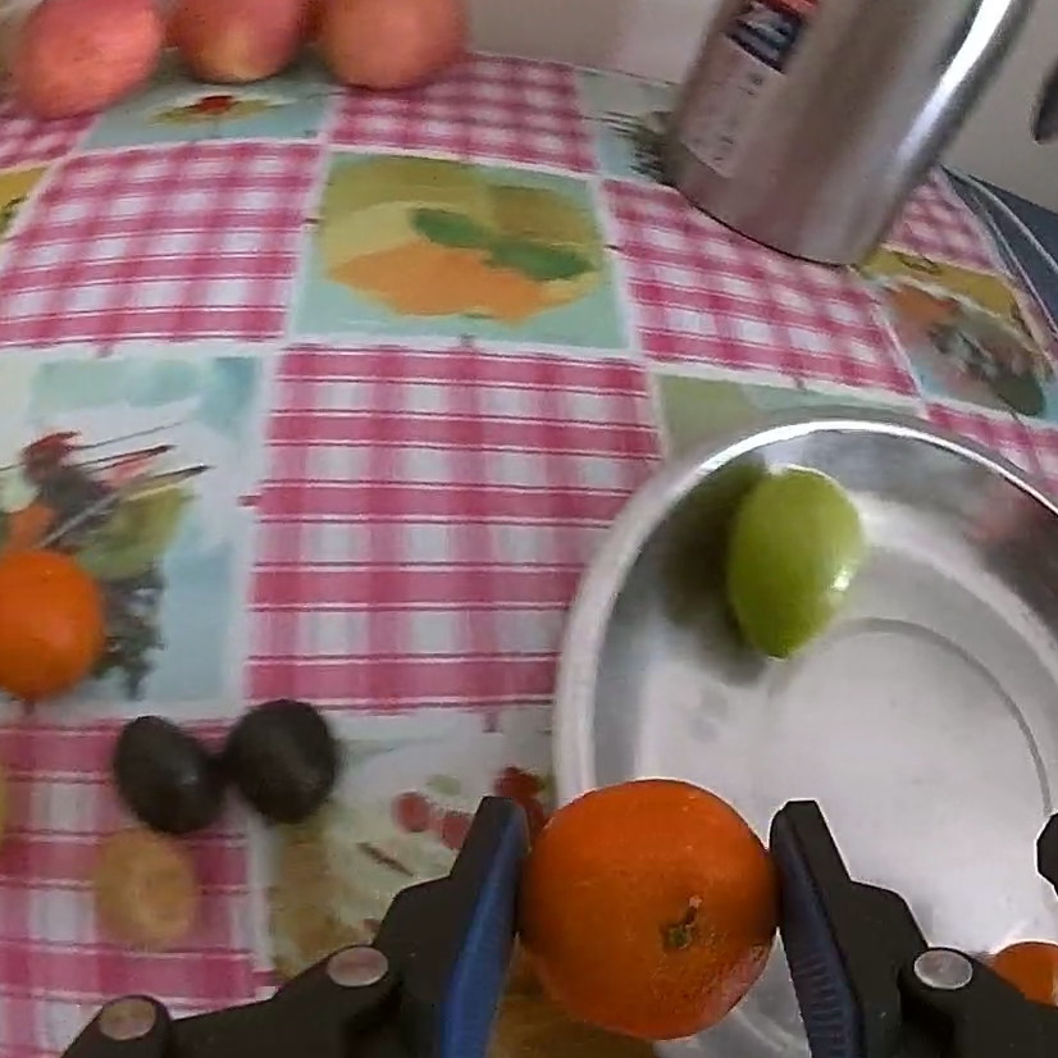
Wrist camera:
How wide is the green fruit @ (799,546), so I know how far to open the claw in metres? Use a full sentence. The real width of the green fruit @ (799,546) is roughly 0.036 m.
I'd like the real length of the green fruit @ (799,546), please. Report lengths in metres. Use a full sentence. Tip to tip, the green fruit @ (799,546) measures about 0.051 m.
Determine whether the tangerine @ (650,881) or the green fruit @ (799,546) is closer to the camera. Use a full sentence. Comparing the tangerine @ (650,881) and the green fruit @ (799,546), the smaller distance from the camera belongs to the tangerine.
